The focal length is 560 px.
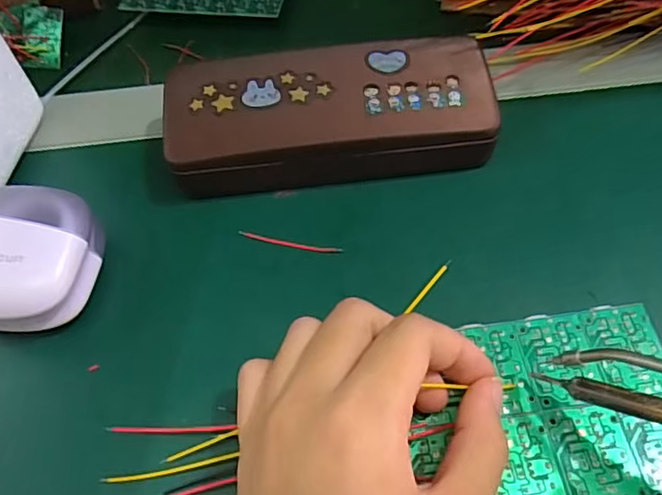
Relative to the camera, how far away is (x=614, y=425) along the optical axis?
0.195 m

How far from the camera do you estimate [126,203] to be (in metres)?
0.276

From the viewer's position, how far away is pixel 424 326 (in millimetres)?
177

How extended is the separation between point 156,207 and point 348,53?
0.389ft

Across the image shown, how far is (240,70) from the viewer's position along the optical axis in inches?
10.41

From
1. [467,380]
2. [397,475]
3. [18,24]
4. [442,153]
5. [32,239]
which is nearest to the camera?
[397,475]

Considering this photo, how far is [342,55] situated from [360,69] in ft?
0.042

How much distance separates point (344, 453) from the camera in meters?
0.142

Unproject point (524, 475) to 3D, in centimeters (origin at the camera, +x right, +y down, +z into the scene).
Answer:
(6.5, 7.7, 18.9)

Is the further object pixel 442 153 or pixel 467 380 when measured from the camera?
pixel 442 153

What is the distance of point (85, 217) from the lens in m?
0.243

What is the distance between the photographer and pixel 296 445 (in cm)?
15.0

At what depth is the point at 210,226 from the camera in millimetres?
263

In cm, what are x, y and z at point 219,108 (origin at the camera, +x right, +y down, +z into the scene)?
(-5.1, -6.4, 25.6)

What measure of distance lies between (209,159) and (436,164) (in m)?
0.104

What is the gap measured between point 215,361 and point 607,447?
0.147 m

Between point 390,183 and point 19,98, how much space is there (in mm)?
188

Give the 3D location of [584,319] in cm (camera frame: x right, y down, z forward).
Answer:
(9.8, 2.8, 21.7)

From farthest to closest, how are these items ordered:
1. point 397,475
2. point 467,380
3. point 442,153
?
point 442,153 → point 467,380 → point 397,475

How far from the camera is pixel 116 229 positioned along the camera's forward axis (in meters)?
0.268

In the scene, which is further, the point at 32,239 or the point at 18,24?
the point at 18,24

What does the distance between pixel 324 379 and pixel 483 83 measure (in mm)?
166
